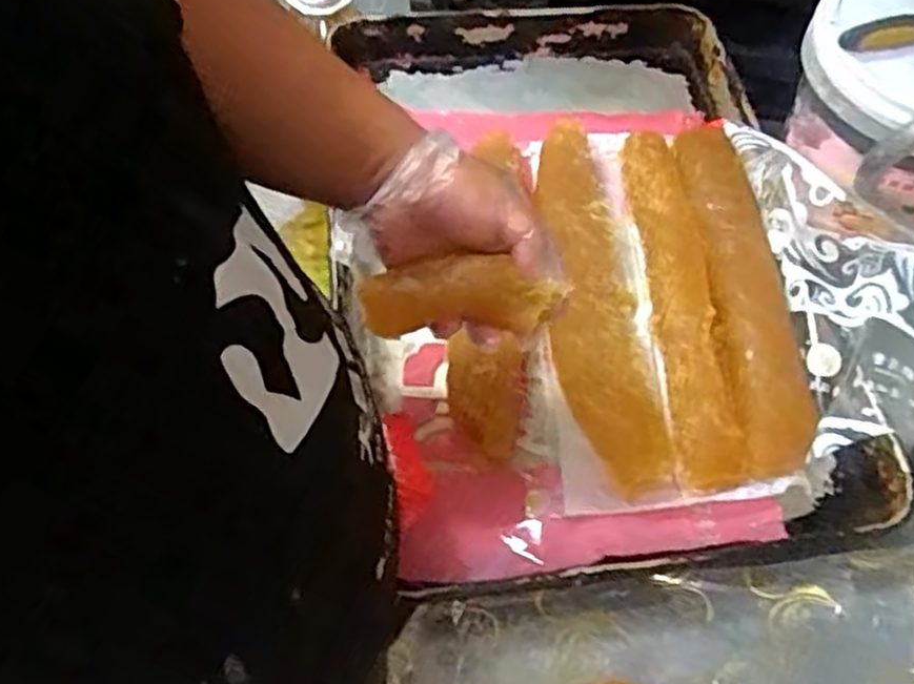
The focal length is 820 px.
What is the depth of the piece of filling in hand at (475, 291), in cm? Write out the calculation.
Edge pixels: (358, 297), (567, 292)
Physical span ~ 13.0 cm
Span in the image = sqrt((567 - 358)**2 + (297 - 292)**2) = 209 px
Depth = focal length * physical span / span in the image = 820 * 13.0 / 209 = 51.0 cm
